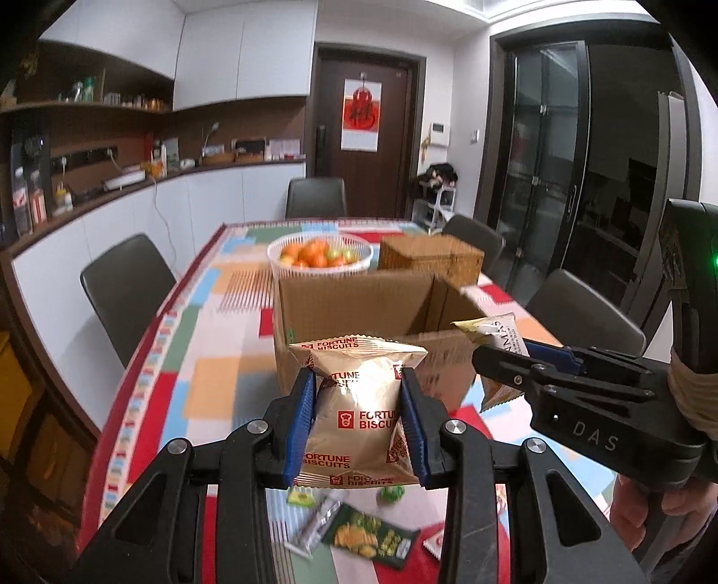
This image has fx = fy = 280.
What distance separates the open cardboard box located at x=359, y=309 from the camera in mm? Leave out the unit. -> 384
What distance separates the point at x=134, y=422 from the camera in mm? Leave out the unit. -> 268
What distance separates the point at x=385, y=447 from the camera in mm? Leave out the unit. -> 98
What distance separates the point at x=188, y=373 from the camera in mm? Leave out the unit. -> 367
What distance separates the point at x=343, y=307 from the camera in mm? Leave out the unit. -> 376
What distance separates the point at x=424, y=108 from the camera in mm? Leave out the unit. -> 1862
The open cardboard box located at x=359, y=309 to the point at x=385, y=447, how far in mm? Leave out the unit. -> 290
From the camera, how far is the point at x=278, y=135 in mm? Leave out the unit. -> 1772
